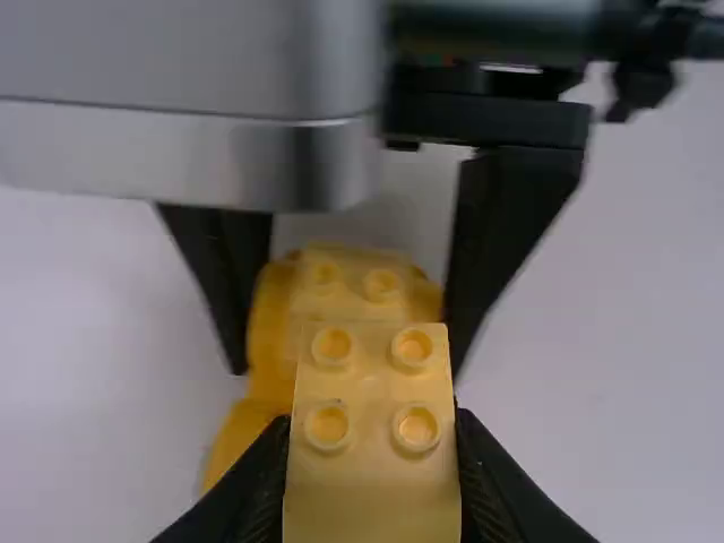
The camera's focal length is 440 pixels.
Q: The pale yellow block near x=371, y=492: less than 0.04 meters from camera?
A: No
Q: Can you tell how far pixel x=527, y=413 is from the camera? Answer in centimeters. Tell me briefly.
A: The estimated depth of pixel x=527, y=413 from the camera is 15.4 centimeters.
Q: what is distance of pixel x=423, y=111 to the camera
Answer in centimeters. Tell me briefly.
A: The distance between the lens and pixel x=423, y=111 is 9.4 centimeters.
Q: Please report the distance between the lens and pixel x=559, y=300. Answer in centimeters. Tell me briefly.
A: From the lens, pixel x=559, y=300 is about 17.6 centimeters away.
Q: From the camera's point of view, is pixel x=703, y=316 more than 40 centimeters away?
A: No
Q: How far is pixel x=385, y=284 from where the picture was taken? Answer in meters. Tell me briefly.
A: In camera coordinates, pixel x=385, y=284 has a depth of 0.123 meters.
